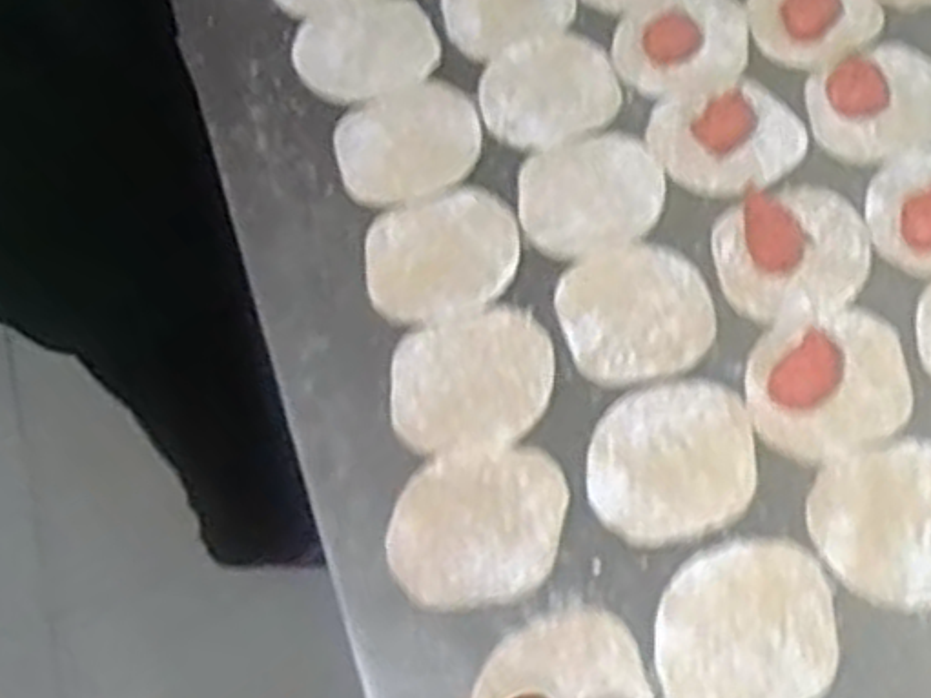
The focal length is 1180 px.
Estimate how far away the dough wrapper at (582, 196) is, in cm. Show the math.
Edge pixels: (517, 194), (666, 194)
True size: about 8.7 cm
Apparent size = 666 - 517 = 149 px
Distance = focal length * true size / apparent size = 1180 * 8.7 / 149 = 68.9 cm
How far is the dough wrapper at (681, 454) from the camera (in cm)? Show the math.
Edge pixels: (585, 468), (758, 468)
True size: about 8.7 cm
Apparent size = 758 - 585 = 173 px
Distance = focal length * true size / apparent size = 1180 * 8.7 / 173 = 59.3 cm
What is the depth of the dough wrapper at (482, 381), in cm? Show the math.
Edge pixels: (389, 379), (556, 379)
True size: about 8.8 cm
Apparent size = 556 - 389 = 167 px
Distance = focal length * true size / apparent size = 1180 * 8.8 / 167 = 62.2 cm
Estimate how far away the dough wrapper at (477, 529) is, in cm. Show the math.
Edge pixels: (386, 529), (563, 529)
True size: about 8.8 cm
Apparent size = 563 - 386 = 177 px
Distance = focal length * true size / apparent size = 1180 * 8.8 / 177 = 58.7 cm
